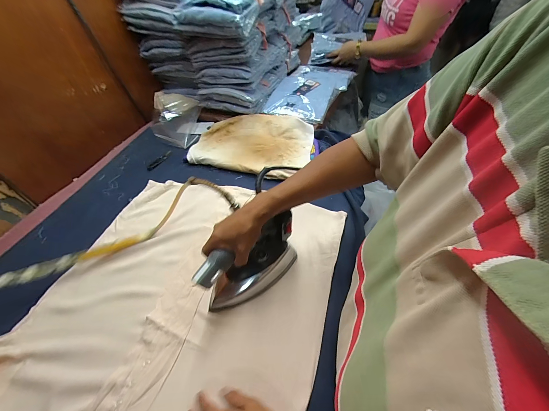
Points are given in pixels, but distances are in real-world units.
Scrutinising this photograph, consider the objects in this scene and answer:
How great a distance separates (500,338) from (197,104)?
956mm

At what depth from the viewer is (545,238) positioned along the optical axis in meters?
0.11

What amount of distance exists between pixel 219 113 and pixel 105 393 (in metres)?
0.79

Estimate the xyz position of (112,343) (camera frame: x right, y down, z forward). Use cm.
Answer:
(-27.7, 23.7, 39.9)

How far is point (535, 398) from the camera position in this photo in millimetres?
98

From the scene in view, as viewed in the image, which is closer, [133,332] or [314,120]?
[133,332]

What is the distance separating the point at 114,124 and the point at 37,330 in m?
0.63

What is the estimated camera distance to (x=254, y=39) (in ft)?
2.36

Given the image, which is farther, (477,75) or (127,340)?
(127,340)

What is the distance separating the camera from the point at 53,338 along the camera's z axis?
0.41m

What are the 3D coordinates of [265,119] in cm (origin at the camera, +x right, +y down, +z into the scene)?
(-2.9, -28.6, 77.8)

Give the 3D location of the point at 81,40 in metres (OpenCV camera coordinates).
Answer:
(-0.547, -0.469, 0.662)

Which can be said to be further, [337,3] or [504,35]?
[337,3]

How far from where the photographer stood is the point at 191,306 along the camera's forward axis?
43.2 centimetres

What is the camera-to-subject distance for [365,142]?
13.14 inches

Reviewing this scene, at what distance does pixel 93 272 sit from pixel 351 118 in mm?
1167

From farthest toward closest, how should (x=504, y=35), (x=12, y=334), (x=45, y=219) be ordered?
(x=45, y=219) → (x=12, y=334) → (x=504, y=35)

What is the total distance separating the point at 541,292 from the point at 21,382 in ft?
2.05

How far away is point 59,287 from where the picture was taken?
1.519ft

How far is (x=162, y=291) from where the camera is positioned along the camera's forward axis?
453 millimetres

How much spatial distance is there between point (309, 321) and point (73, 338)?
412 mm

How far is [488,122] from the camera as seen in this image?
17.6 centimetres

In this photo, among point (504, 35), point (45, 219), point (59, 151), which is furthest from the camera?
point (59, 151)
